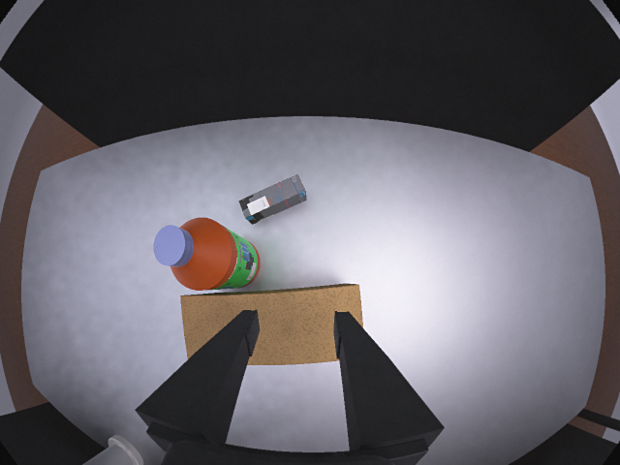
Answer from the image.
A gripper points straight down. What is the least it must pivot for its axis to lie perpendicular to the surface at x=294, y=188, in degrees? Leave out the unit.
1
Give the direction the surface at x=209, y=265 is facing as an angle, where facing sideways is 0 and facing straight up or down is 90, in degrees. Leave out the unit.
34
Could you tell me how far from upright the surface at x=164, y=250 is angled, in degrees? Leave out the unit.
90
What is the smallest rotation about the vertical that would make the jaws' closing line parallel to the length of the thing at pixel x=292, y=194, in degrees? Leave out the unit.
25
